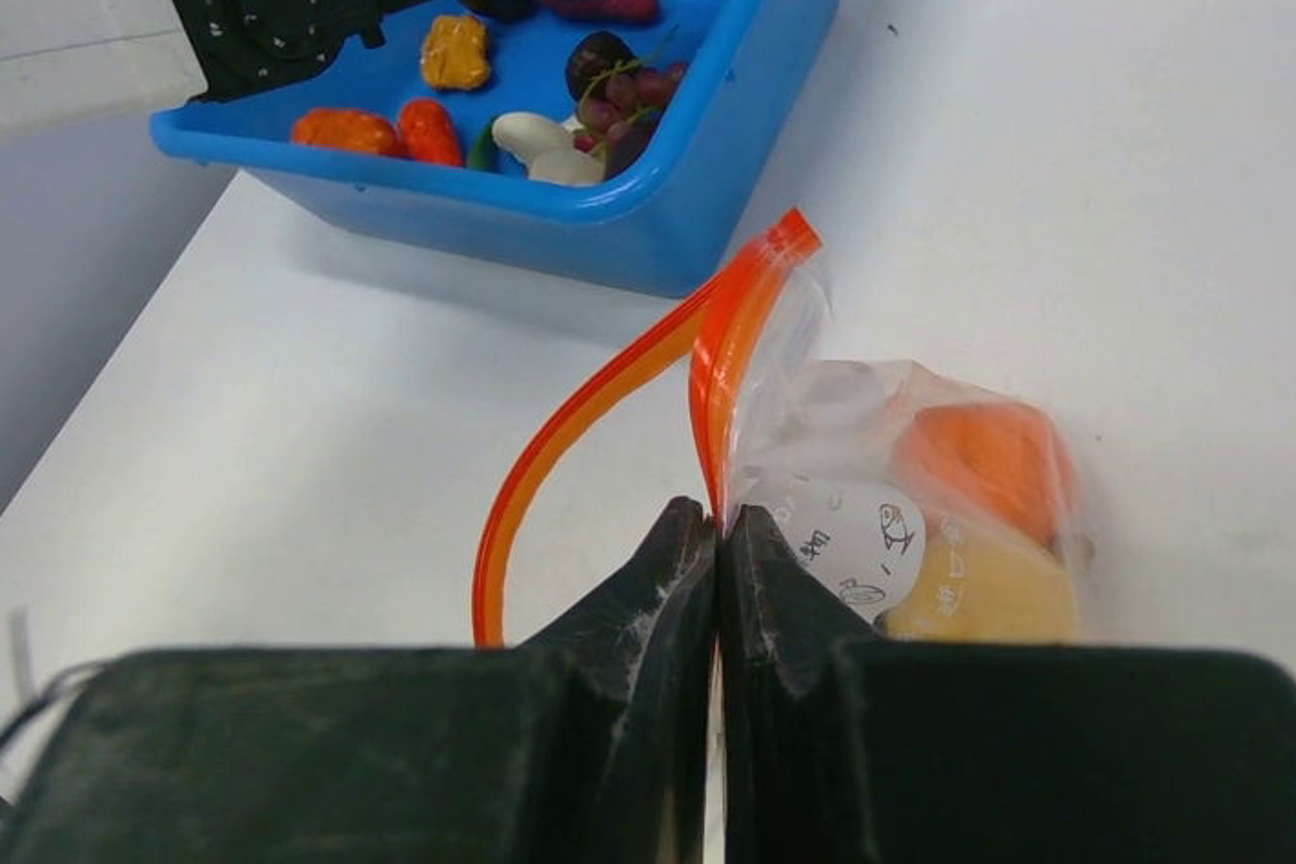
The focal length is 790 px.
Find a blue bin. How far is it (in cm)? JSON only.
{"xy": [692, 211], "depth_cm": 39.8}
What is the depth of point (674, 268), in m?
0.414
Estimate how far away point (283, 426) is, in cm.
51.7
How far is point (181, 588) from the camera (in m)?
0.486
